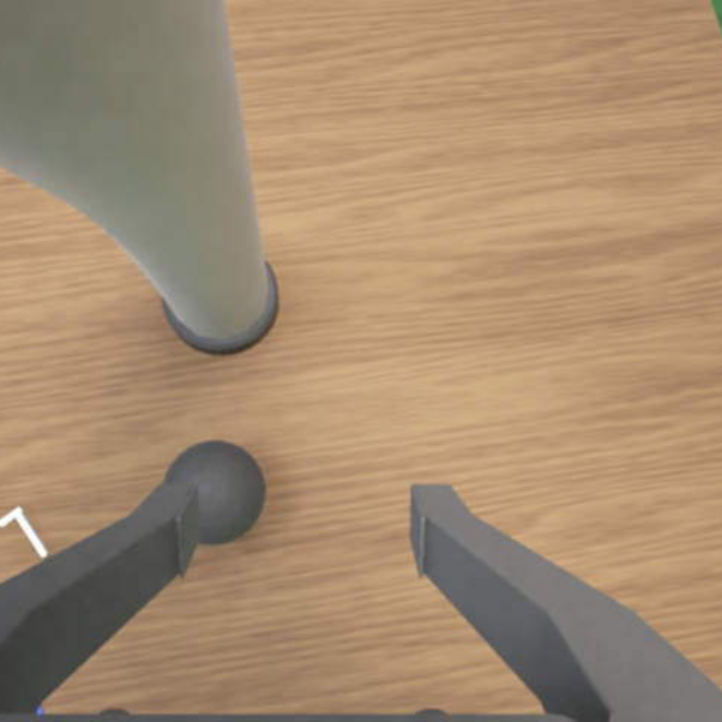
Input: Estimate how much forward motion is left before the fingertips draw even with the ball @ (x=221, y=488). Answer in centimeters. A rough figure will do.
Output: 24
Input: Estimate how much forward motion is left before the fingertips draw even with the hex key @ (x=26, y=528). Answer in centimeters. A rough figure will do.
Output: 28
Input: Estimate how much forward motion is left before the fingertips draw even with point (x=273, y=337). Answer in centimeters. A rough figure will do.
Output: 36
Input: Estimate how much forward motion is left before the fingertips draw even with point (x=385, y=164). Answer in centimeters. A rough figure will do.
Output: 43
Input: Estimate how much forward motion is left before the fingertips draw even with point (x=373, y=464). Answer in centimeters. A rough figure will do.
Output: 31
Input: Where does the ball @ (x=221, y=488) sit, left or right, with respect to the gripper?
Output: left
